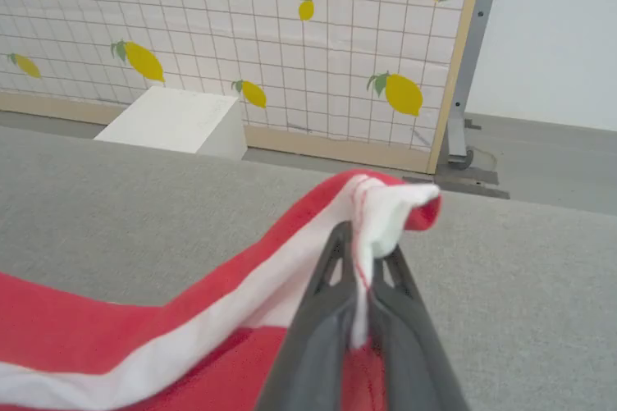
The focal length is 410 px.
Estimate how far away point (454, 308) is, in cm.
29.3
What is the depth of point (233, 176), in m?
0.398
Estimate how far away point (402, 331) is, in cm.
7.2
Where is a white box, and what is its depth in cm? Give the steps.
Location: (176, 120)
Endpoints: (122, 112), (243, 129)
Size in the image = sqrt((243 - 122)^2 + (129 - 112)^2) = 122 px
Actual size: about 25.4 cm
Distance = focal length * actual size / size in the image = 410 * 25.4 / 122 = 85.4 cm
